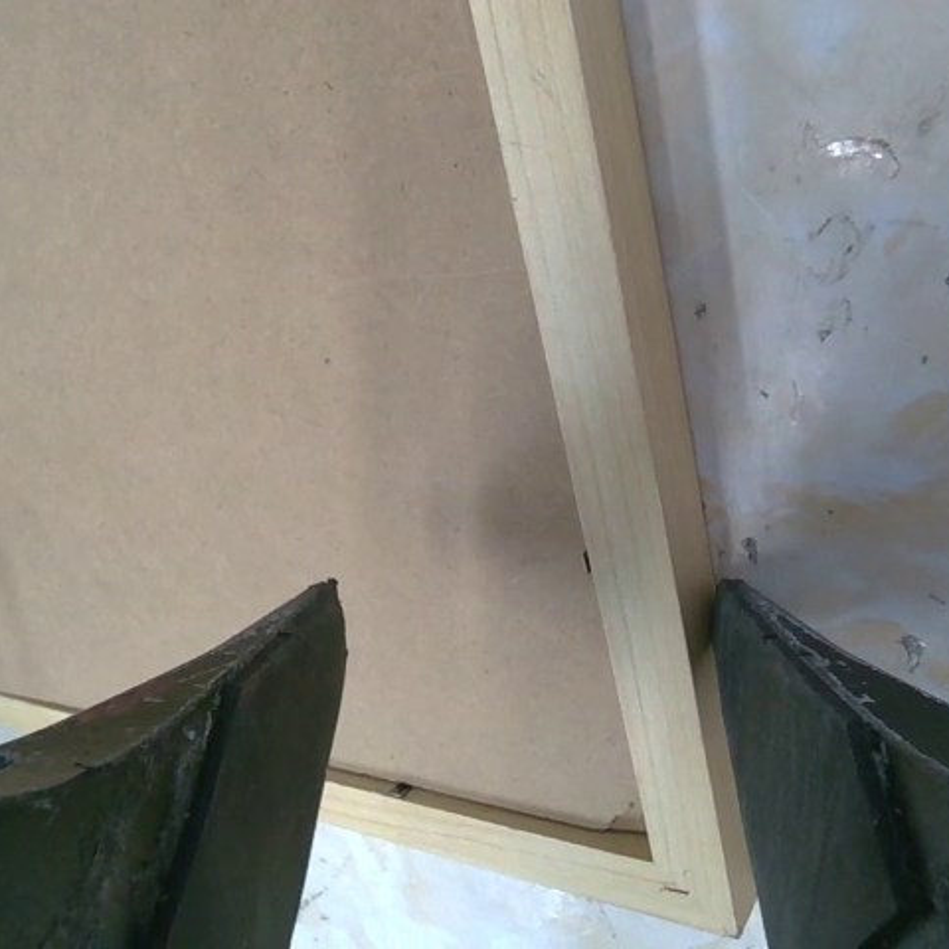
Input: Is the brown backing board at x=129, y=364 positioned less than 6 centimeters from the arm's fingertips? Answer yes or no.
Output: no
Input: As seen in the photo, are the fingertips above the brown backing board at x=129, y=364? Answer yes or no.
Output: no
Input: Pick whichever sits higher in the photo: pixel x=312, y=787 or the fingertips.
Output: the fingertips
